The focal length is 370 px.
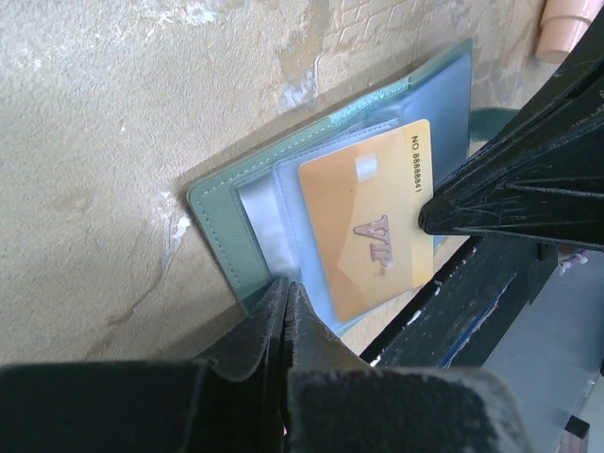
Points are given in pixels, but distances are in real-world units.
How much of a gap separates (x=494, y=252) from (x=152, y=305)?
25.2 cm

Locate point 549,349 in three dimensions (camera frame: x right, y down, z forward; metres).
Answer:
(0.287, 0.143, 0.432)

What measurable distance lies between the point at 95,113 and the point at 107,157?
12 millimetres

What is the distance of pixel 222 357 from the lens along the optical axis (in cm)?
7.5

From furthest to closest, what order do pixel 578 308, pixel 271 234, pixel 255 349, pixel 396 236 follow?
1. pixel 578 308
2. pixel 396 236
3. pixel 271 234
4. pixel 255 349

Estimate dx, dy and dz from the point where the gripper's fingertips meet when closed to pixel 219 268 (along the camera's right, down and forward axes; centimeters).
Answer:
(-2.4, -1.0, -1.4)

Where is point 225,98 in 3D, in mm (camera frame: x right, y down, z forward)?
(-28, -44, 122)

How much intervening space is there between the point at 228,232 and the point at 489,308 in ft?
0.798

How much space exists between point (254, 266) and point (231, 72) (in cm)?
6.9

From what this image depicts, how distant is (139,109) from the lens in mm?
106

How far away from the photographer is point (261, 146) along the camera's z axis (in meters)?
0.135

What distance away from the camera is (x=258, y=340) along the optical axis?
0.087 meters

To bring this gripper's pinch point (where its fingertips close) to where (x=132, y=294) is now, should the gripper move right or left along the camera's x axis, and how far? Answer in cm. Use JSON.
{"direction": "left", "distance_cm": 4.8}

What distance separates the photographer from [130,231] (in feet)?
0.367

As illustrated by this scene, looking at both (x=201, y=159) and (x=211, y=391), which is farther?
(x=201, y=159)

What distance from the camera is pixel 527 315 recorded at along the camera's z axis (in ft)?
1.152

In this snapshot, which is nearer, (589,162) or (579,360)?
(589,162)

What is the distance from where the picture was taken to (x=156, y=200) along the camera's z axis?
0.376ft

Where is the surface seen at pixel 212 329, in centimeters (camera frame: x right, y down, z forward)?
(-3.6, 3.8, 13.8)

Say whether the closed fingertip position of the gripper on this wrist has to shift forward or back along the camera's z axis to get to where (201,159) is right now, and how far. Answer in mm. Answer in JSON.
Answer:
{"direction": "back", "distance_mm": 27}

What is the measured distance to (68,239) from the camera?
0.102 metres

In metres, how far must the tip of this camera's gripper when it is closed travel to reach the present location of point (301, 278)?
0.008

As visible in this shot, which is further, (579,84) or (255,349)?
(579,84)

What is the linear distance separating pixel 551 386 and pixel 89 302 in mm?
566

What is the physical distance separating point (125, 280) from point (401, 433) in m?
0.107

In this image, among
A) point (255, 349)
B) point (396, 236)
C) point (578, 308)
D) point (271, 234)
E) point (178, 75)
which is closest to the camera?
point (255, 349)

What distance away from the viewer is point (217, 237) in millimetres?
128
